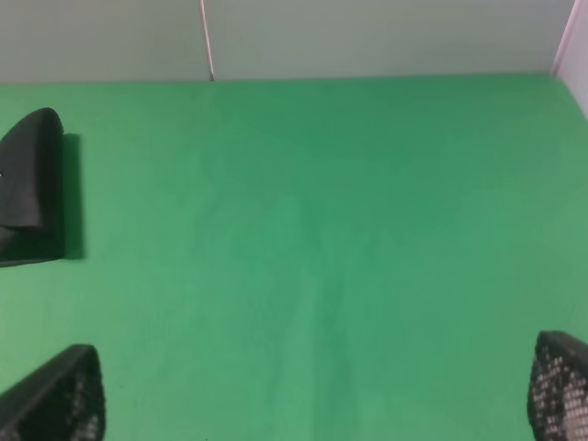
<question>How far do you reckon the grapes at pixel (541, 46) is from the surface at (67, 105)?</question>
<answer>No grapes in view</answer>
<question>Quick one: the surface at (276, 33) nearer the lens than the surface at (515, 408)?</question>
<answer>No</answer>
